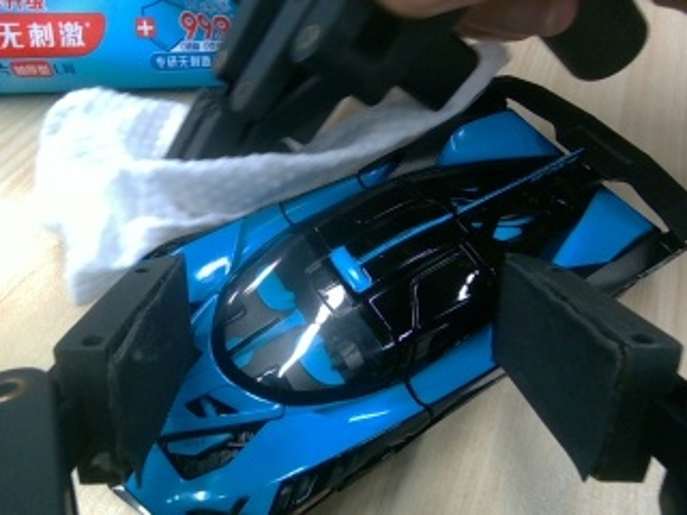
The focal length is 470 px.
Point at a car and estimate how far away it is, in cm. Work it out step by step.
Location: (344, 282)
Endpoints: (314, 192), (446, 415)
Apparent size = sqrt((446 - 314)**2 + (415 - 192)**2) = 259 px
Real size ~ 6.1 cm
Depth = focal length * real size / apparent size = 470 * 6.1 / 259 = 11.1 cm
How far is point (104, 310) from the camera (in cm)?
7.3
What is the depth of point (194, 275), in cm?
11.1
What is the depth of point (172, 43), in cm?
16.5
